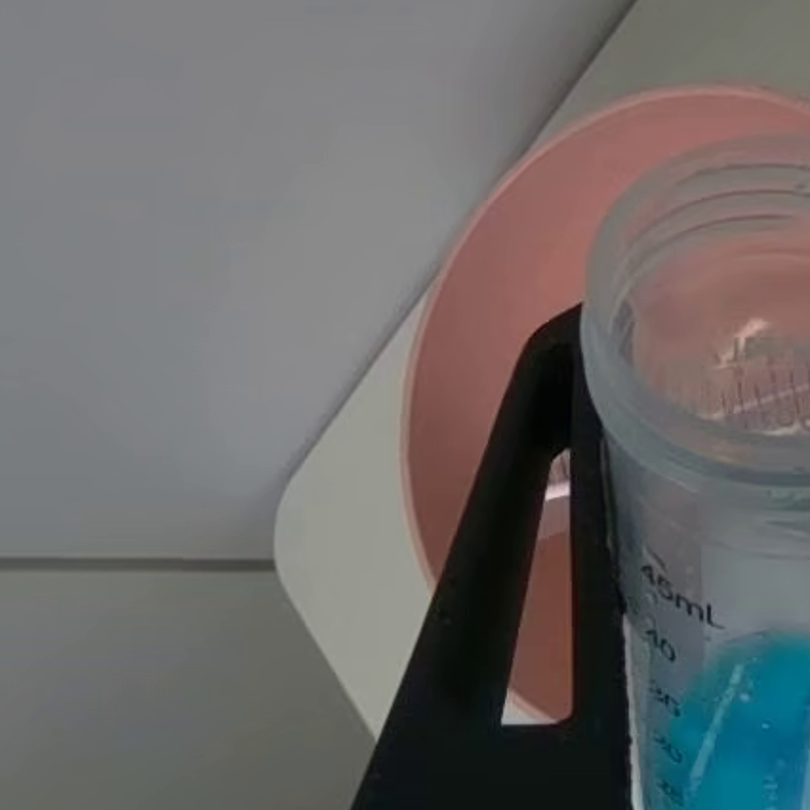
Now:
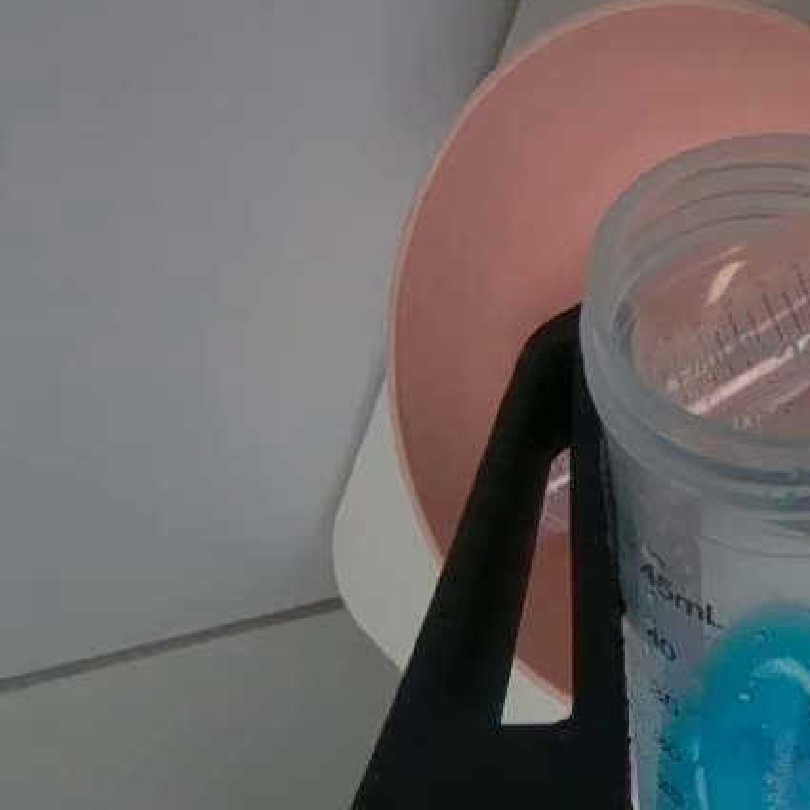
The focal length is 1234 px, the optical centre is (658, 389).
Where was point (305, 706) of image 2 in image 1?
[201, 660]
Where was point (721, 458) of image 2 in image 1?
moved
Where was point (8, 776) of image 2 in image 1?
out of view
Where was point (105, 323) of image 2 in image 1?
[149, 244]
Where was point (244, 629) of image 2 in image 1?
[172, 569]
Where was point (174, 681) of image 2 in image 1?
[91, 602]
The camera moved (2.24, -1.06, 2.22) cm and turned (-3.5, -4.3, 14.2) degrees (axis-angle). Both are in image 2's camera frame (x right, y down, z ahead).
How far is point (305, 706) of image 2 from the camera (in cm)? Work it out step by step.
In image 1: (201, 660)
Lens distortion: small
With the camera's turn undone = (201, 660) rotated by (3.5, 4.3, -14.2) degrees = (376, 666)
Disparity in x = 376 − 305 = 71 px
Pixels from centre = 376 − 658 = -282 px
Depth = (focal length × move right − pixels from centre × move ahead) ÷ disparity = (1234 × 2.24 − (-282) × 2.22) ÷ 71 = (2764.16 − (-626.04)) ÷ 71 = 3390.2 ÷ 71 = 47.7 cm
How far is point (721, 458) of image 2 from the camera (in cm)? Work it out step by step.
In image 1: it moved, so can't triangulate
Depth by eye ≈ 9.4 cm
